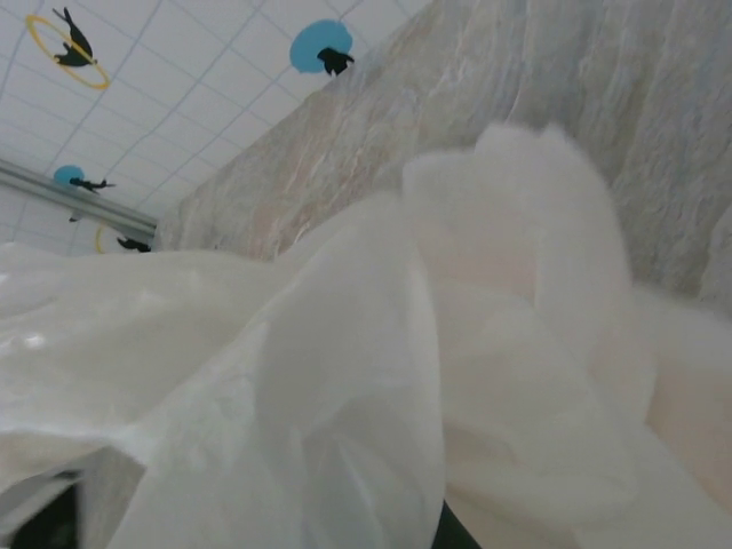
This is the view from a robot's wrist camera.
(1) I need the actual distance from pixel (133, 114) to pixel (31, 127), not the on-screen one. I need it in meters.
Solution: Around 0.174 m, point to point.
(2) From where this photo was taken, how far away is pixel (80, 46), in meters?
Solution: I'd estimate 0.546 m.
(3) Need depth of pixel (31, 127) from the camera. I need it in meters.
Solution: It's about 0.678 m away.
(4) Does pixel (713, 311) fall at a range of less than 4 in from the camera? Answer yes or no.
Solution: No
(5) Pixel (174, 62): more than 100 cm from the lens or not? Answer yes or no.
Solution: No
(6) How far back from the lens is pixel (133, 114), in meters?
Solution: About 0.650 m from the camera.
